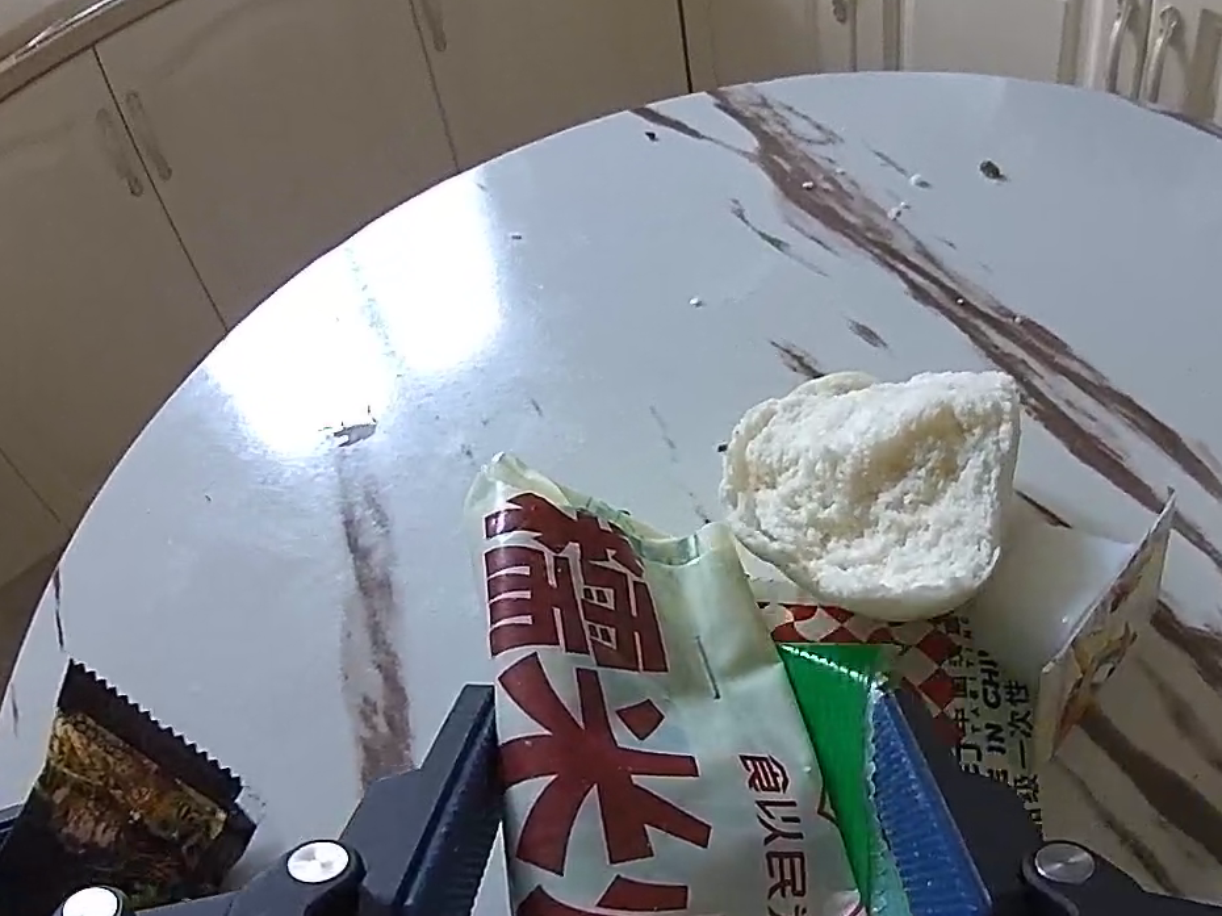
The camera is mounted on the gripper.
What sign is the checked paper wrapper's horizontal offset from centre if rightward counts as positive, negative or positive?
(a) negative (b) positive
(b) positive
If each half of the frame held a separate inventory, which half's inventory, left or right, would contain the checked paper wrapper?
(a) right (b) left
(a) right
